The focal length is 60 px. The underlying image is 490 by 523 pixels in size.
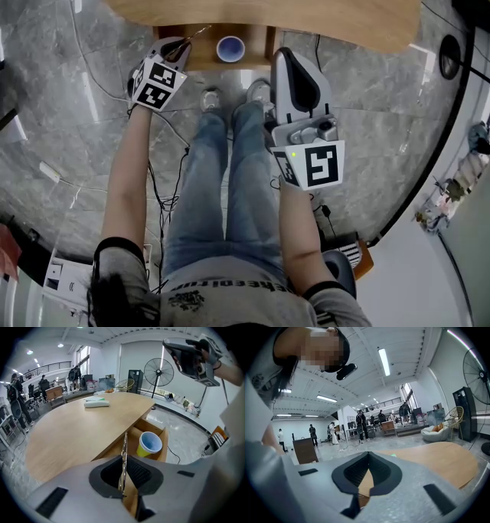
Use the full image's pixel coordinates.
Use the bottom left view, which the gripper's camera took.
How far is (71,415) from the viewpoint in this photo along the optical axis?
0.634ft

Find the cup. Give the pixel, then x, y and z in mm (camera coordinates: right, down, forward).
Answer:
(149, 444), at (102, 75, 200)

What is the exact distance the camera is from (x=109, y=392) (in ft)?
5.552

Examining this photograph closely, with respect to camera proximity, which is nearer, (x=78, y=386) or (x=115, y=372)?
(x=115, y=372)

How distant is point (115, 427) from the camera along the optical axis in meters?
0.156

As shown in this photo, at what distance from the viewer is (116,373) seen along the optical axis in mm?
2063

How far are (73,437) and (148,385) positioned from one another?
2572mm

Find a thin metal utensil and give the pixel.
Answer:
[124, 461]

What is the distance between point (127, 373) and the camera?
78.66 inches

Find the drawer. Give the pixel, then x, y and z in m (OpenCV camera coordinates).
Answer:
(153,428), at (0.153, 0.016, 0.262)

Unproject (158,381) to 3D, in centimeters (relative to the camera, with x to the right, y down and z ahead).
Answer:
(97.2, -122.0, 122.1)

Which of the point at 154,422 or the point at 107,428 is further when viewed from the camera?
the point at 154,422

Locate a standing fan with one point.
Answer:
(158, 372)

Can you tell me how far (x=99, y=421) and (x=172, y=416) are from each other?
2072mm

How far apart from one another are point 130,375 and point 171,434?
196.9 centimetres

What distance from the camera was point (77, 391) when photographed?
235.3cm

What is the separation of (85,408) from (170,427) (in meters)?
1.404

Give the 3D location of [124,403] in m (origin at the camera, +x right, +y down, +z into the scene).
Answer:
(0.009, -0.130, 0.332)

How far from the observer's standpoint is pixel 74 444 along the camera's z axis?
0.340ft

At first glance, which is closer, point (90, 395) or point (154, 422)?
point (154, 422)

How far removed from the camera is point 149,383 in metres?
1.805
